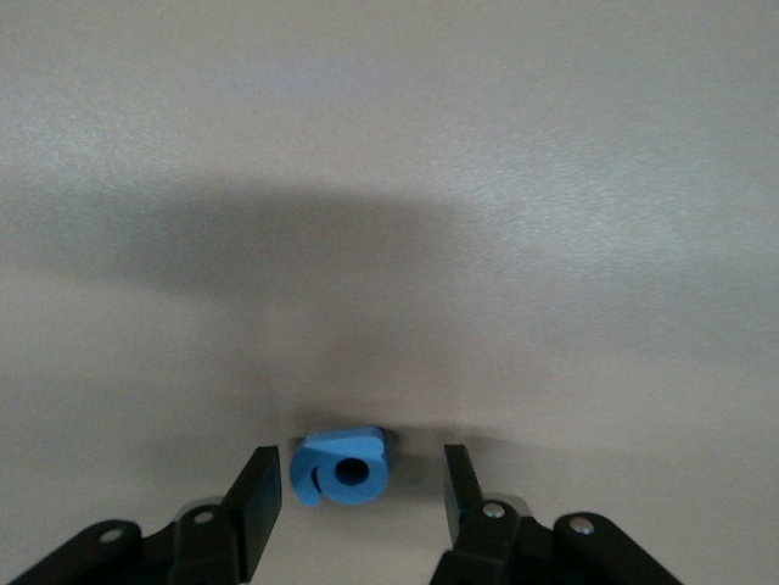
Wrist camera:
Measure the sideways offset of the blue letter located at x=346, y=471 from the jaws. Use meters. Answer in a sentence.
It's 0.005 m to the left.
